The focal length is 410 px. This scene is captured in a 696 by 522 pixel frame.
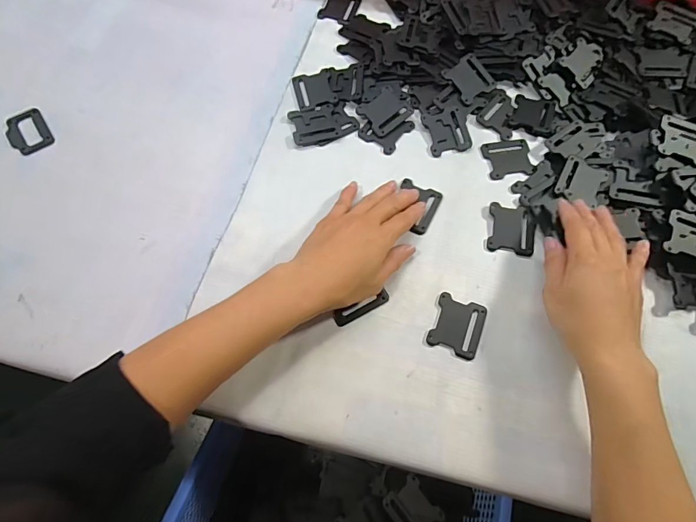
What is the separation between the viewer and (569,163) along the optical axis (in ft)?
1.364

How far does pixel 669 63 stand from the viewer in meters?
0.460

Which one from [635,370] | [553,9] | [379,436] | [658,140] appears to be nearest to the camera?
[635,370]

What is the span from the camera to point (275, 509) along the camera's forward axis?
0.406 meters

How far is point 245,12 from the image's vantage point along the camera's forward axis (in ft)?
1.673

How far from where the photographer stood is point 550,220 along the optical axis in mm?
396

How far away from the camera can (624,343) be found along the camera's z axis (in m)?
0.290

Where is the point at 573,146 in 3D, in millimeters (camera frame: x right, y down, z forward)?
(238, -120, 428)

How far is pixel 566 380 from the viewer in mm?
351

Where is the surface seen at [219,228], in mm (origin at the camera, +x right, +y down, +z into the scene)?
(-125, -32, 396)

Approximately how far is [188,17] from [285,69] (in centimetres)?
15.2

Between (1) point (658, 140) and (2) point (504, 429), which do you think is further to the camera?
(1) point (658, 140)

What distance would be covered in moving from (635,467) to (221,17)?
23.95 inches

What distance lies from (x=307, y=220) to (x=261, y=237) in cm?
4.7

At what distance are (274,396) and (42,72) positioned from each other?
0.456m

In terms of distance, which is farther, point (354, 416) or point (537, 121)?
point (537, 121)

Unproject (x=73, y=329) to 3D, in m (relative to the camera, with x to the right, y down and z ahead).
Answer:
(-0.243, 0.060, 0.360)

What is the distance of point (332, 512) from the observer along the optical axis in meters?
0.409

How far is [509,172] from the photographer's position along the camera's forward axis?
0.426 meters

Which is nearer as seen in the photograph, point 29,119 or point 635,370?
point 635,370

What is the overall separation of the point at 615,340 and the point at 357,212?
0.221 meters

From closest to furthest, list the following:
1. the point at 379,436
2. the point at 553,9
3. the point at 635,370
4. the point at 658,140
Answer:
1. the point at 635,370
2. the point at 379,436
3. the point at 658,140
4. the point at 553,9

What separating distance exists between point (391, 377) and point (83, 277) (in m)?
0.294
